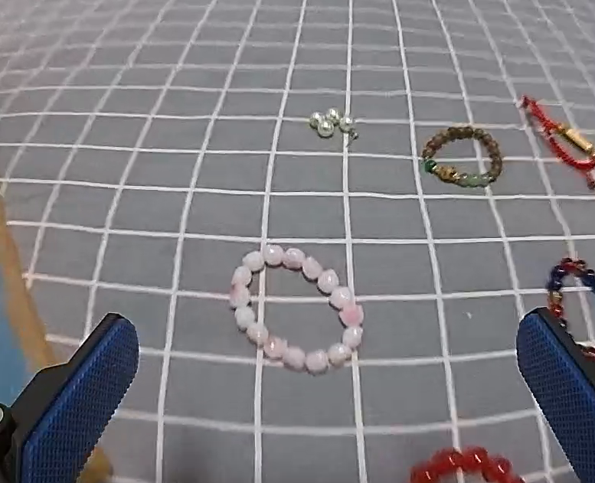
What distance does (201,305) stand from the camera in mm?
257

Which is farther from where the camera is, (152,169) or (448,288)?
(152,169)

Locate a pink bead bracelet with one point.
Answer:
[297, 320]

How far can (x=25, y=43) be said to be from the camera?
0.420 metres

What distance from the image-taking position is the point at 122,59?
0.391 meters

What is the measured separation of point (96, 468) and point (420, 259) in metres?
0.212

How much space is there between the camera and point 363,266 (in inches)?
10.60

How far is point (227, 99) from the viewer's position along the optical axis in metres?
0.356

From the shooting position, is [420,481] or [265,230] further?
[265,230]

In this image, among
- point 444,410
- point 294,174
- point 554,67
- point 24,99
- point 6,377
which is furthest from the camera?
point 554,67

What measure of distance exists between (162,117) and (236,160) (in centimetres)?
7.8

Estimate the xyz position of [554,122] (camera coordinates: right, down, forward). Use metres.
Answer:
(0.212, -0.094, 0.339)

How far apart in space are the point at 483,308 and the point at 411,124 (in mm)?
156

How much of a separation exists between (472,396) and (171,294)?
0.173m

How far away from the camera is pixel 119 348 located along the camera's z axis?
10.3 centimetres

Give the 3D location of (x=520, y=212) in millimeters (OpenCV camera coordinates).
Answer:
(149, -17, 291)

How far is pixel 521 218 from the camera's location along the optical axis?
0.288 metres

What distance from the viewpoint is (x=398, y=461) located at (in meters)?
0.209
